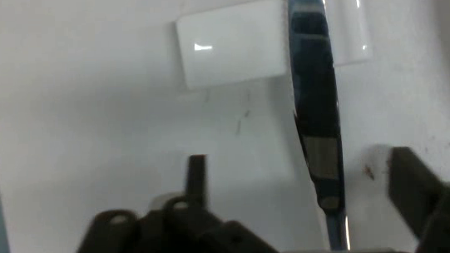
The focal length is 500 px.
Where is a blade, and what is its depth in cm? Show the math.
Position in the image: (317, 118)
Opposite edges: (292, 85), (335, 81)
Apparent span = √((335 − 292)² + (85 − 81)²) = 43 px
Real span ≈ 1.6 cm
Depth = focal length × real span ÷ apparent span = 500 × 1.6 ÷ 43 = 18.6 cm
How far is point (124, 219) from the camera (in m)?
0.137
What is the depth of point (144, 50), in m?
0.220
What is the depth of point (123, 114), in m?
0.225
